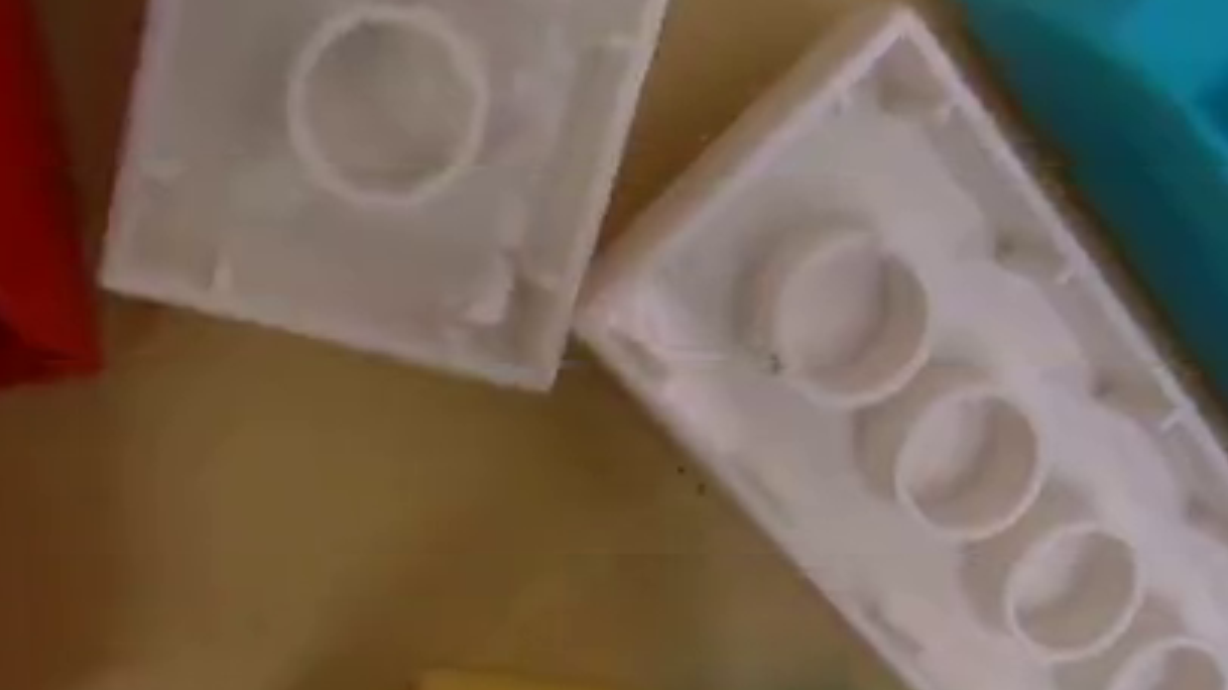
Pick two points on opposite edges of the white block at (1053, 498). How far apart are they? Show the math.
Real span ≈ 3.0 cm
Edge pixels: (878, 648), (1180, 391)
Span in pixels = √((1180 − 878)² + (648 − 391)²) = 397 px
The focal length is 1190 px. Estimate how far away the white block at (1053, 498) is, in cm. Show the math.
Distance = focal length × real span ÷ span in pixels = 1190 × 3.0 ÷ 397 = 9.0 cm
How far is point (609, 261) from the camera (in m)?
0.088
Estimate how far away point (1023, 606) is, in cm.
9.7
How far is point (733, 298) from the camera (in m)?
0.086
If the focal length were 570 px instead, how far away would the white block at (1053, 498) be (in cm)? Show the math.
Distance = focal length × real span ÷ span in pixels = 570 × 3.0 ÷ 397 = 4.3 cm
